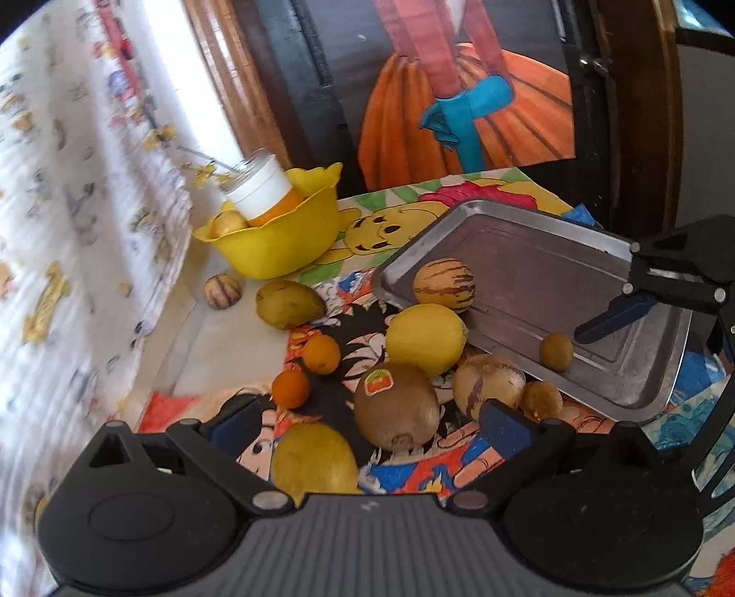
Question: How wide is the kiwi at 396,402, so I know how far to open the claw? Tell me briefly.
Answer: Maybe 5.4 cm.

